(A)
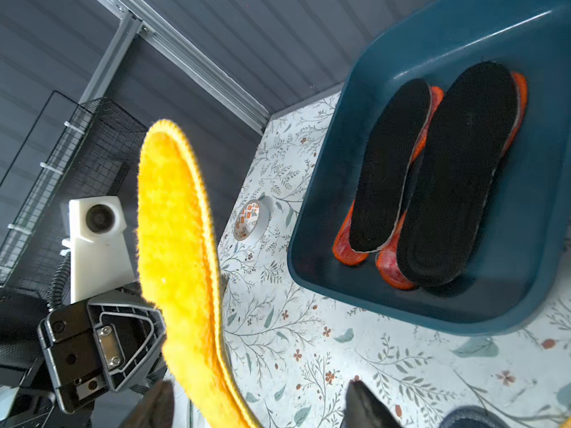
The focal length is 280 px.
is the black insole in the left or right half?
right

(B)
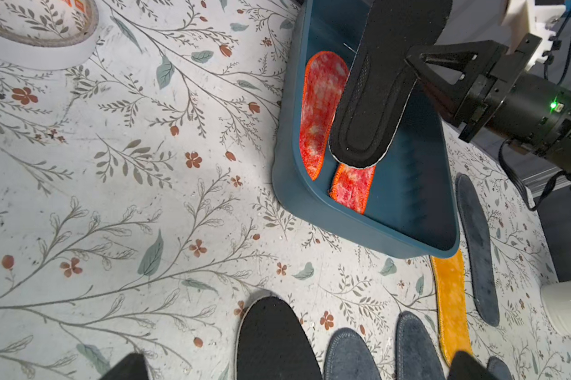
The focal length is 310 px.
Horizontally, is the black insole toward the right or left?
right

